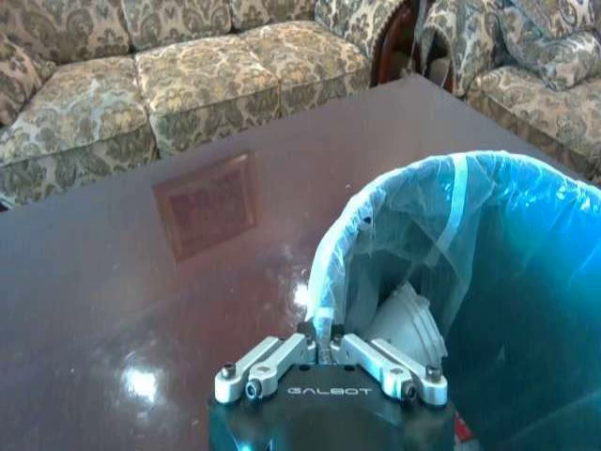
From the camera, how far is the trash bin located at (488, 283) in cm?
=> 32.1
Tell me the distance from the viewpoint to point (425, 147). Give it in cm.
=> 94.8
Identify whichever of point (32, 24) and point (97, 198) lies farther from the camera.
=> point (32, 24)
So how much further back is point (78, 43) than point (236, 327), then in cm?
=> 82.9
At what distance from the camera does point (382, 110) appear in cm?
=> 109.9
